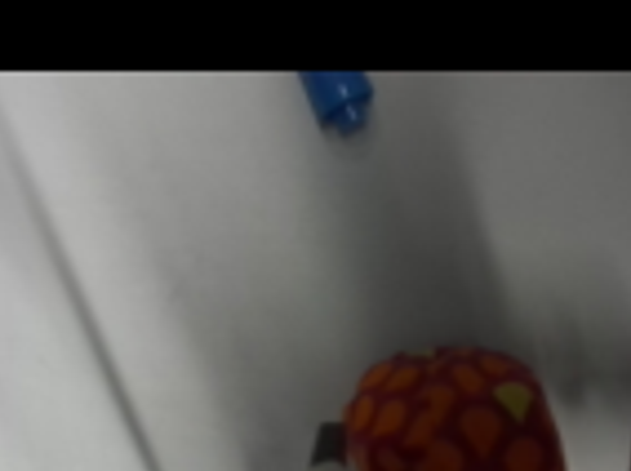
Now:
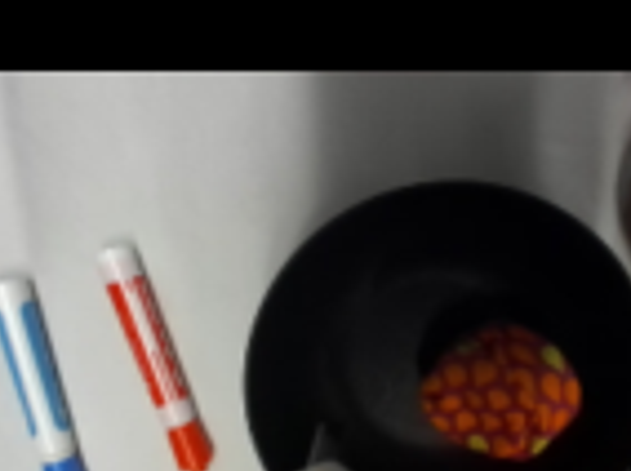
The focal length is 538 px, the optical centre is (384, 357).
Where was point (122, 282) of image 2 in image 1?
out of view
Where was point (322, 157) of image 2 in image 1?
out of view
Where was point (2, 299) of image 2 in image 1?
out of view
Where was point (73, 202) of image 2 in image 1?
out of view
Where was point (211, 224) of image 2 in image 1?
out of view
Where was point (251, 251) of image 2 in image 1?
out of view
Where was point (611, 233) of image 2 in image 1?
out of view
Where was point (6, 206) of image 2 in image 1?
out of view
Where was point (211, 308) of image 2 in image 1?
out of view
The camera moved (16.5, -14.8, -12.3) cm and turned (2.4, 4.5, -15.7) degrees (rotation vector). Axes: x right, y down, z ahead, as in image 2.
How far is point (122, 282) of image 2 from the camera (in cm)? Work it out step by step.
In image 1: out of view, so can't triangulate
Depth by eye ≈ 26.2 cm
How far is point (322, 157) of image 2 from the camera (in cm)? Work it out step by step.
In image 1: out of view, so can't triangulate
Depth by eye ≈ 27.0 cm
